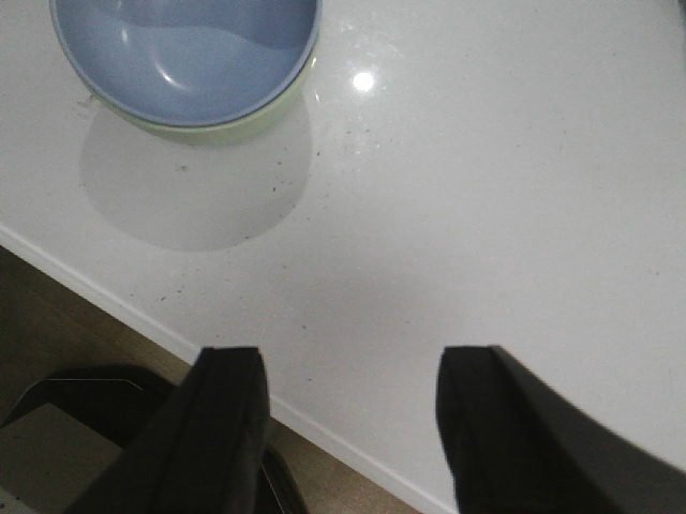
### The surface at (376,93): less than 50 cm from camera?
Options: No | Yes
Yes

### What is the depth value of the surface at (69,166)?
Options: 31.6 cm | 14.4 cm
31.6 cm

### What's the range from the camera to the blue bowl near (183,55)?
Options: 8.7 cm | 16.9 cm | 32.7 cm | 4.5 cm
32.7 cm

### Need depth of the surface at (668,303) from the camera.
Options: 150.1 cm | 14.3 cm | 31.3 cm | 68.5 cm
31.3 cm

### How far does the camera sit from the surface at (401,112)?
Options: 33.7 cm | 18.5 cm
33.7 cm

